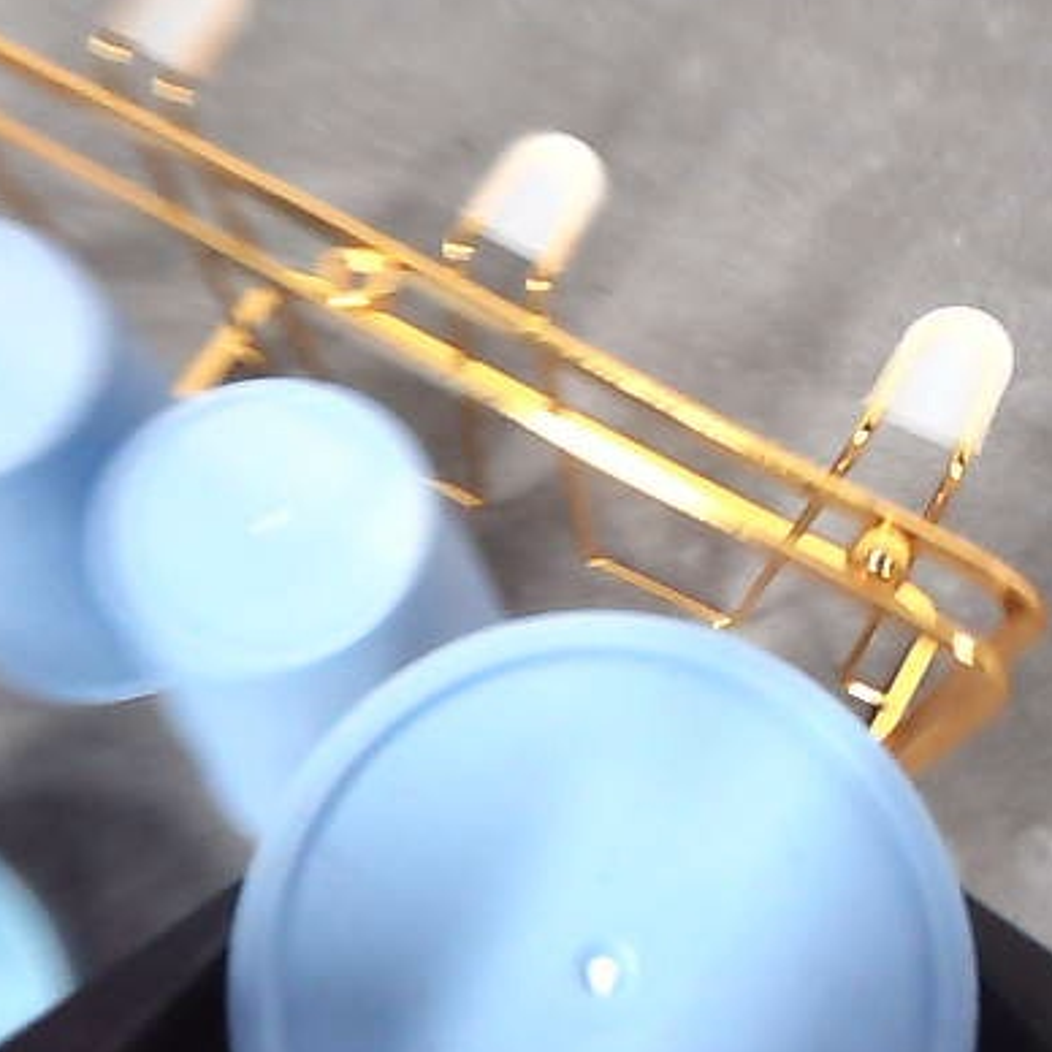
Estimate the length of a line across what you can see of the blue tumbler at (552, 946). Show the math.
Physical size ≈ 5.5 cm
Endpoints: (231, 946), (969, 946)
Apparent size = 969 - 231 = 738 px
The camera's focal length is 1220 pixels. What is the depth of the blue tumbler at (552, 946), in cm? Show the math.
Depth = focal length * physical size / apparent size = 1220 * 5.5 / 738 = 9.1 cm
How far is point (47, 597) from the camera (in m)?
0.250
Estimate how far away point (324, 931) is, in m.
0.093
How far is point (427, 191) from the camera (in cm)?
38.3
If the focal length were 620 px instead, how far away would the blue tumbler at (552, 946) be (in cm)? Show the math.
Depth = focal length * physical size / apparent size = 620 * 5.5 / 738 = 4.6 cm
